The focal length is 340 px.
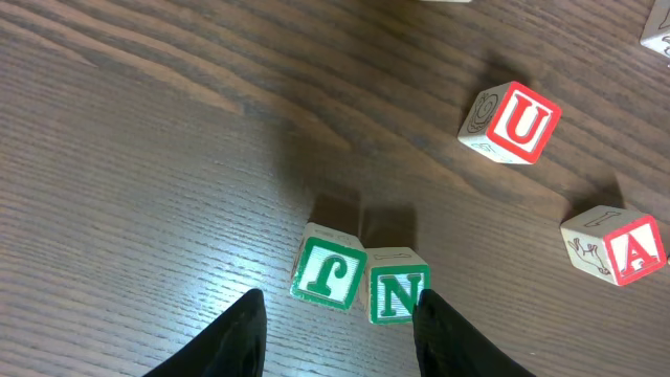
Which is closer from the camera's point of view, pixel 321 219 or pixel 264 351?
pixel 264 351

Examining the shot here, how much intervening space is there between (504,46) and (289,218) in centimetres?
15.1

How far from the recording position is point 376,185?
0.187 meters

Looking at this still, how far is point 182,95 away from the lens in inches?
6.76

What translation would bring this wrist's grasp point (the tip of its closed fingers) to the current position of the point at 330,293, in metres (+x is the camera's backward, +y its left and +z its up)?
(-0.064, 0.002, -0.015)

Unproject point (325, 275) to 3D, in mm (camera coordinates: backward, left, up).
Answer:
(-158, 6, -40)

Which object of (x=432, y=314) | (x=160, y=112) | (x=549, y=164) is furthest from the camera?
(x=549, y=164)

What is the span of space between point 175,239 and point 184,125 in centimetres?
6.0

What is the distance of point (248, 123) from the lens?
17.6 centimetres

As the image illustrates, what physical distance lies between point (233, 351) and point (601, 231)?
0.192 metres

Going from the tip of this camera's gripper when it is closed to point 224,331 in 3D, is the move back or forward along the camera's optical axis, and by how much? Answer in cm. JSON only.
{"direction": "back", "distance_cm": 2.6}

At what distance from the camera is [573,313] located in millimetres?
208

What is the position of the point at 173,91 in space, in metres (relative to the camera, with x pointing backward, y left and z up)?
(-0.171, 0.083, 0.049)

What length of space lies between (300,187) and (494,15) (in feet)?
0.465

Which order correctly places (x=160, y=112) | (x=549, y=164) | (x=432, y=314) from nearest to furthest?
(x=432, y=314) → (x=160, y=112) → (x=549, y=164)

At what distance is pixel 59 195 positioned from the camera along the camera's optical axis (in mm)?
170

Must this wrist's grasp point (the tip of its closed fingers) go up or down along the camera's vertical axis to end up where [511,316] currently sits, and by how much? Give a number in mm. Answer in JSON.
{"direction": "down", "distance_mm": 43}

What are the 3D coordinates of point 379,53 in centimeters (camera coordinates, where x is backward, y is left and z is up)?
(-18.0, -2.3, 7.2)

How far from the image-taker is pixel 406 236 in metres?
0.191

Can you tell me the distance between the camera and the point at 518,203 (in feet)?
0.645

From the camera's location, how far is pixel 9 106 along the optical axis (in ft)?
0.537

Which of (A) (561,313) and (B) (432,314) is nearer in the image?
(B) (432,314)

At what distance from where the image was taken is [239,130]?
0.578 feet

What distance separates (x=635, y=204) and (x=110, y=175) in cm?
30.0

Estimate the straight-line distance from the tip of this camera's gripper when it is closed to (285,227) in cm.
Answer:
9.3

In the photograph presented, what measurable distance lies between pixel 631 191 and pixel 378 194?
0.514 ft

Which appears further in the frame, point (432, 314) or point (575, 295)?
point (575, 295)
